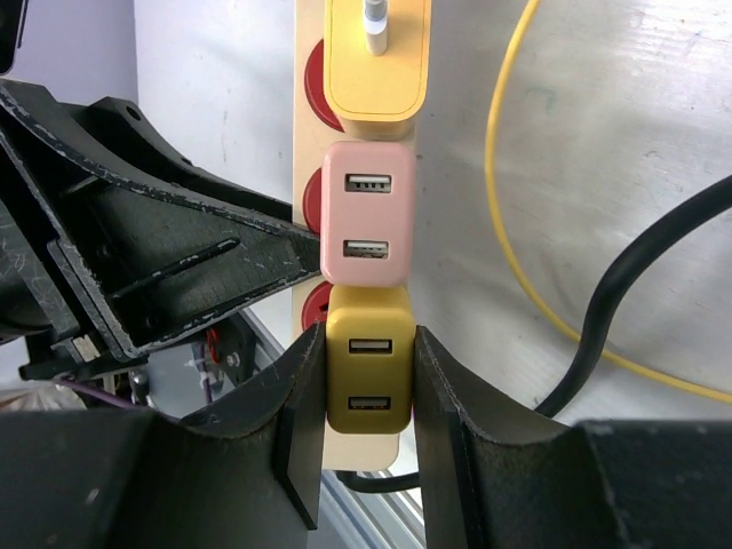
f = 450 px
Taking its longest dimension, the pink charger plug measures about 0.040 m.
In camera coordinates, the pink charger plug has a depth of 0.123 m.
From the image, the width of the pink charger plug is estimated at 0.025 m.
